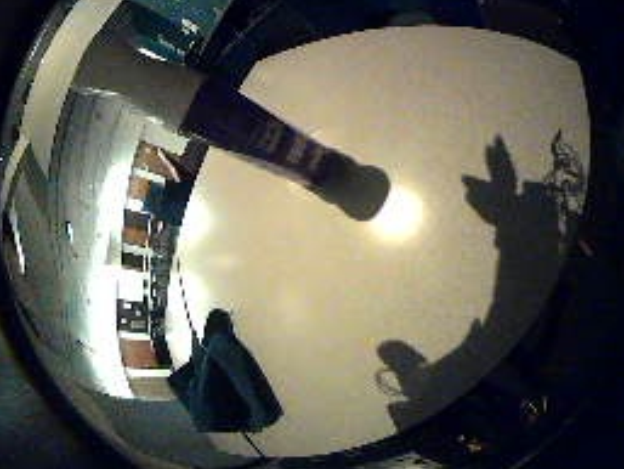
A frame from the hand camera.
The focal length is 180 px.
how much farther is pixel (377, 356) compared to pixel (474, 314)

About 4.5 cm further away.

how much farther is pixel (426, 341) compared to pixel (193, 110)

About 2.5 cm further away.

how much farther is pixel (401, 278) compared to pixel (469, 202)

About 3.3 cm further away.

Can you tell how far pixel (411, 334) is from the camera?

About 12.3 cm from the camera.

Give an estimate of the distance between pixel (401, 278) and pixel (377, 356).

About 7.3 cm, straight-line.

